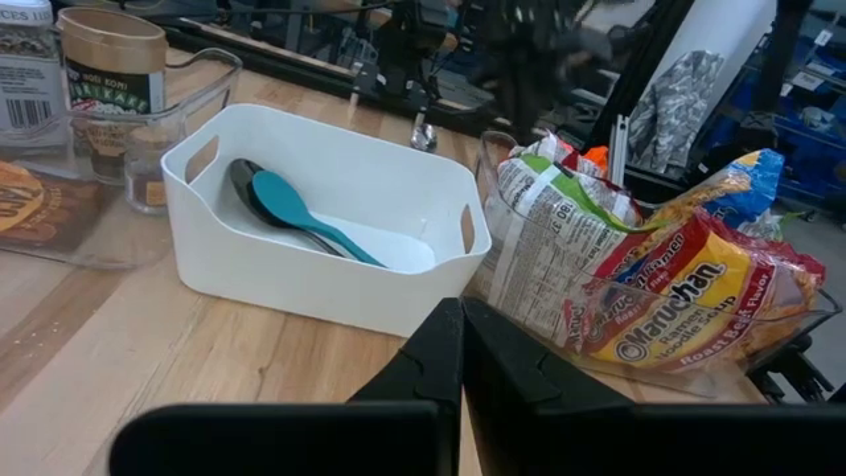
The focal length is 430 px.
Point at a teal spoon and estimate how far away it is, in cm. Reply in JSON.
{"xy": [278, 196], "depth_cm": 34.9}
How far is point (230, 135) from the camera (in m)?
0.331
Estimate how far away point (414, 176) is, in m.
0.374
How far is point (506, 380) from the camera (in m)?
0.067
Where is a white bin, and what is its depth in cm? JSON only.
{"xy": [391, 192], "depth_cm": 38.3}
